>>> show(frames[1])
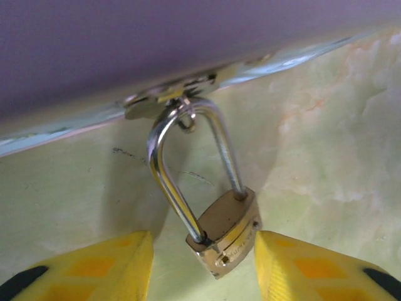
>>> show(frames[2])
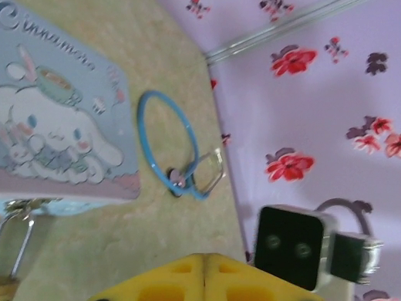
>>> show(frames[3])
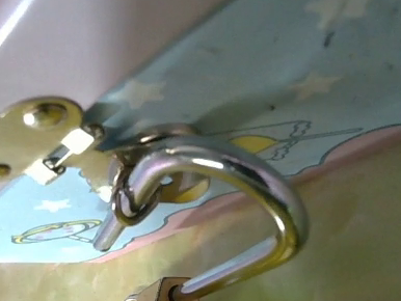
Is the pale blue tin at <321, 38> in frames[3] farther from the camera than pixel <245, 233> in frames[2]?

no

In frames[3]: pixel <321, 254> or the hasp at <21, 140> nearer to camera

hasp at <21, 140>

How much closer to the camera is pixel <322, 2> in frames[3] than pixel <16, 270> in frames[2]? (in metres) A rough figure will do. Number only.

0.16

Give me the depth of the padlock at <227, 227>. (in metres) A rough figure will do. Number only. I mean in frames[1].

0.09

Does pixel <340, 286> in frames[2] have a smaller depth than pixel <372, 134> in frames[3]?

no

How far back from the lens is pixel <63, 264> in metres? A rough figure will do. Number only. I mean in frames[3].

0.16

